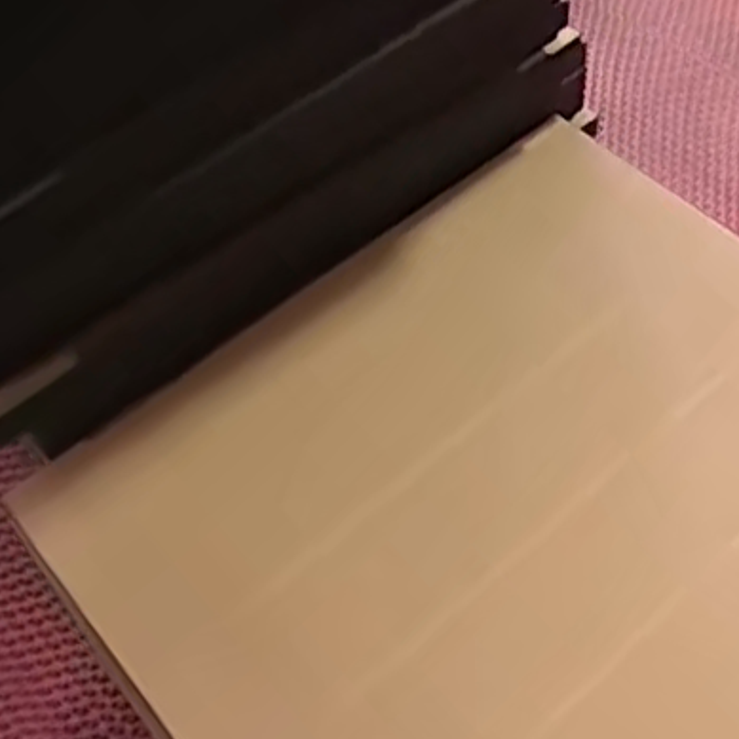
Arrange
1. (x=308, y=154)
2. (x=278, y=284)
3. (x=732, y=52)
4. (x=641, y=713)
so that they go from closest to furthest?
(x=641, y=713) < (x=308, y=154) < (x=278, y=284) < (x=732, y=52)

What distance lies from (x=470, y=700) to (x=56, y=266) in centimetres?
16.0

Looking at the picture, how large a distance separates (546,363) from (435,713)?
117mm

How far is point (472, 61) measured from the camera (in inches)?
14.57

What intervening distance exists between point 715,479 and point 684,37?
0.31 metres

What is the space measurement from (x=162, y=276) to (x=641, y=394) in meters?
0.15

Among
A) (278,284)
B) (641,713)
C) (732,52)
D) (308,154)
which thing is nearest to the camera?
(641,713)

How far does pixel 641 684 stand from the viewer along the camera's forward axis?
0.32 metres

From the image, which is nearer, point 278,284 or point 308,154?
point 308,154

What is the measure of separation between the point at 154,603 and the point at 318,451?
6.5 cm

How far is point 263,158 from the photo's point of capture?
1.099 feet

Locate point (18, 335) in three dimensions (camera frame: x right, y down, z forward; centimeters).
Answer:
(-9.8, -1.0, 32.2)

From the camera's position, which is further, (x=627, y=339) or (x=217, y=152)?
(x=627, y=339)

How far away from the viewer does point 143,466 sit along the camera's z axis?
360 millimetres

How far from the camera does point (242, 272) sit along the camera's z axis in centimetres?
36.9

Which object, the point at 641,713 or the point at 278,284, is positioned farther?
the point at 278,284

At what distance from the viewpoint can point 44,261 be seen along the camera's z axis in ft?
0.97

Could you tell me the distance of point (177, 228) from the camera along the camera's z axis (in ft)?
1.09

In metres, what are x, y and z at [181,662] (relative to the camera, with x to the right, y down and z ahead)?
(-0.051, 0.078, 0.320)

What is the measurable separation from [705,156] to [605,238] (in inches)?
6.23

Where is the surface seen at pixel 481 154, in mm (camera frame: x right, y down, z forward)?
(41, -78, 415)

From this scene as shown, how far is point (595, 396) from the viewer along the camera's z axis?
0.36 metres

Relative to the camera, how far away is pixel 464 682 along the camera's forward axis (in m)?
0.32
